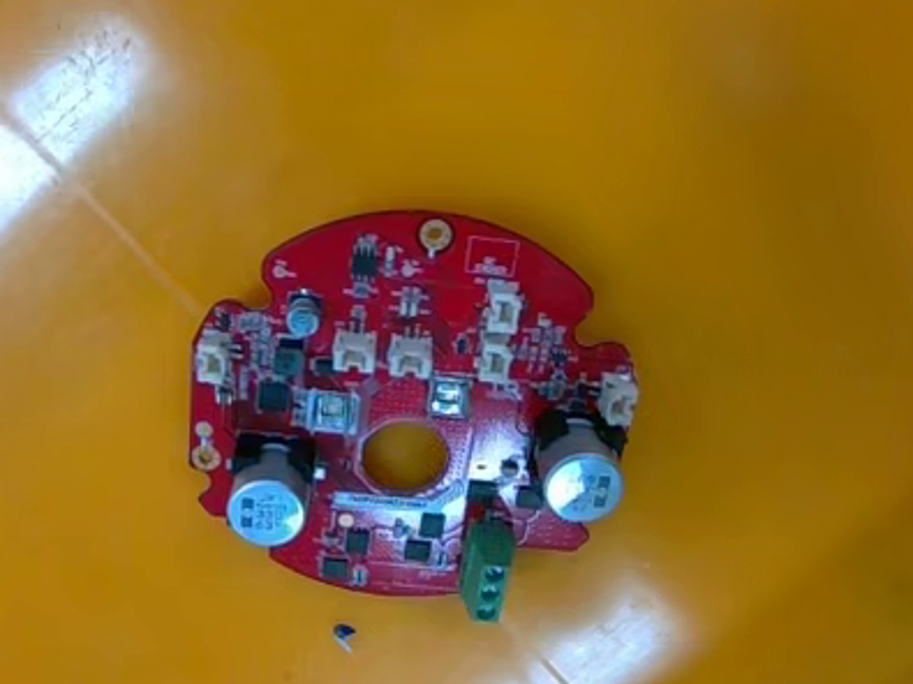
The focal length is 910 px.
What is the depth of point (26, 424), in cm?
20.1
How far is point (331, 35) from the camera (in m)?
0.180
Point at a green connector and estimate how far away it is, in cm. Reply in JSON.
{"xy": [486, 558], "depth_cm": 19.0}
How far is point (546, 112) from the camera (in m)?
0.183
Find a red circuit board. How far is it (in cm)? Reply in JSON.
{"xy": [398, 280], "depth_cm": 17.7}
